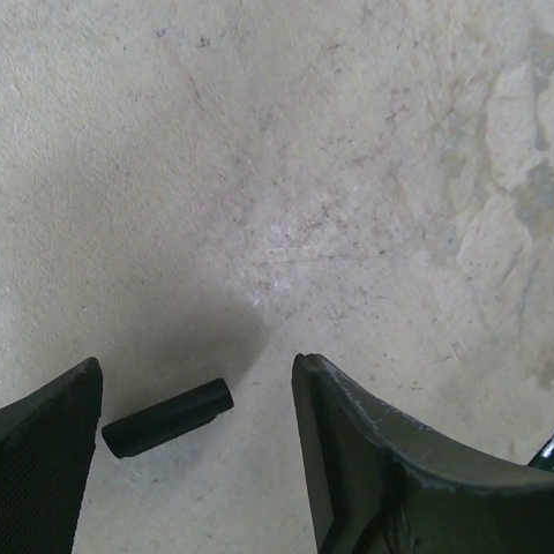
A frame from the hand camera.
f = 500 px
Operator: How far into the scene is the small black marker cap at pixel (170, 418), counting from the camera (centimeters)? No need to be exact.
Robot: 16 cm
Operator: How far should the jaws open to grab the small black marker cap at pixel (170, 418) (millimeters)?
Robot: 13 mm
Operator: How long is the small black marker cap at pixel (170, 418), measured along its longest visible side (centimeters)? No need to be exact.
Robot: 4 cm
